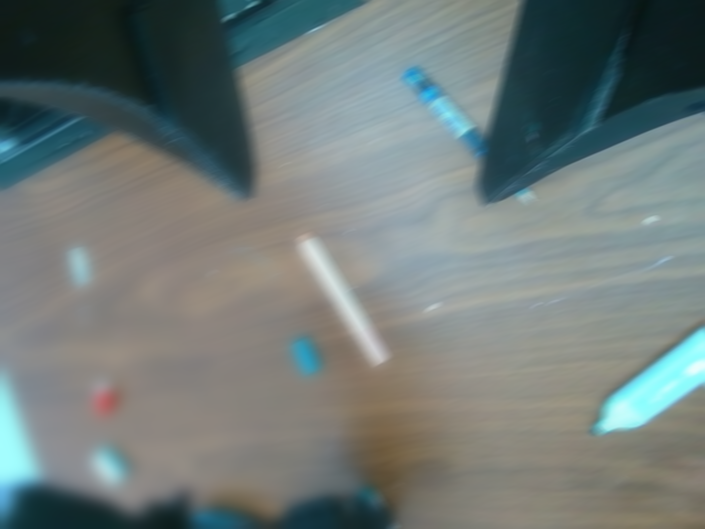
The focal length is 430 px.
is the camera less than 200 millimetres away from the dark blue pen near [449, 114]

no

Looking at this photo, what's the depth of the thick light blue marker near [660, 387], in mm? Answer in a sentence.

It's about 262 millimetres away.

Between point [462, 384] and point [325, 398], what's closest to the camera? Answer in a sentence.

Point [462, 384] is nearer.

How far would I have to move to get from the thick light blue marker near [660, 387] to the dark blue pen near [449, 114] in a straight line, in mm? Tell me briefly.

Roughly 218 millimetres in a straight line.

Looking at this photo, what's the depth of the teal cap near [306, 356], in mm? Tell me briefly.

Estimated at 374 millimetres.

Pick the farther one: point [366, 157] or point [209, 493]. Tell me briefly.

Point [209, 493], by depth.

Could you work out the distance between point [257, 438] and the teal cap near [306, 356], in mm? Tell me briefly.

Roughly 122 millimetres.

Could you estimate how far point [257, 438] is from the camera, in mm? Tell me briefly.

429 millimetres from the camera.

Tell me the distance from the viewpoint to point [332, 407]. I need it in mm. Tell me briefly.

384 millimetres, roughly.

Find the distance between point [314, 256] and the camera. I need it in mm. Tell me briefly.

Estimated at 351 millimetres.

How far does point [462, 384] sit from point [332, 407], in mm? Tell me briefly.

About 121 millimetres.

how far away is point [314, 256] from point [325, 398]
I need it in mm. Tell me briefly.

131 millimetres

